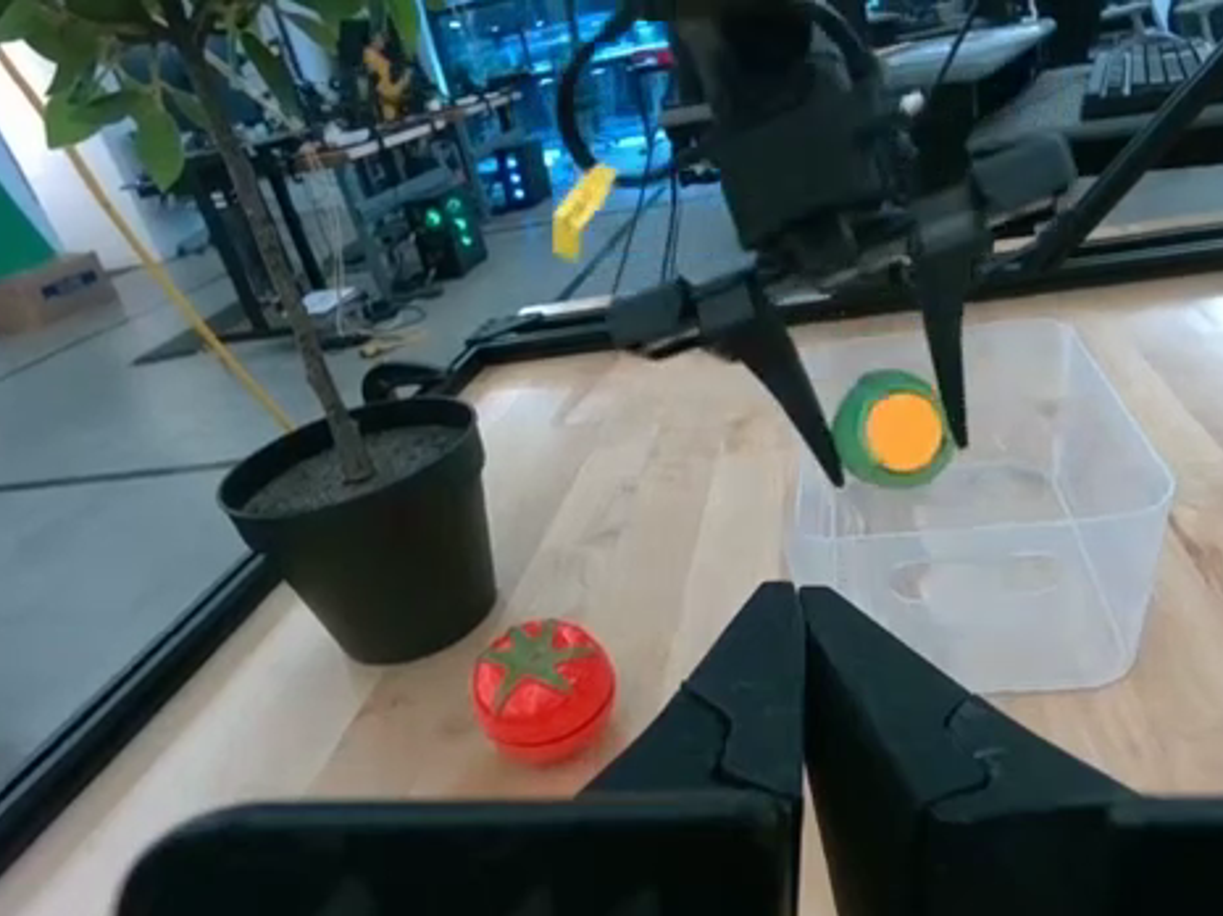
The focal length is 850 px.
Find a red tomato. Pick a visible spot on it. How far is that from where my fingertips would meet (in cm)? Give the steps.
Where the fingertips would meet: pixel (806, 631), depth ≈ 11.0 cm
Red tomato: pixel (543, 685), depth ≈ 32.0 cm
Ahead = object depth − fingertip depth = 32.0 − 11.0 = 21.0 cm
Right of the fingertips ≈ -7.9 cm
Down from the fingertips ≈ 5.7 cm
Distance = √(ahead² + right² + down²) = √(21.0² + (-7.9)² + 5.7²) = 23.1 cm
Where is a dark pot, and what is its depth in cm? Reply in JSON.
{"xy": [385, 556], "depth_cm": 37.4}
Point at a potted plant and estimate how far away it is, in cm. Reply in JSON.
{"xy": [356, 501], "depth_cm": 35.5}
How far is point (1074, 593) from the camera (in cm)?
29.3
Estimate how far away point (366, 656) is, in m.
0.412
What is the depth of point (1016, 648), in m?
0.307
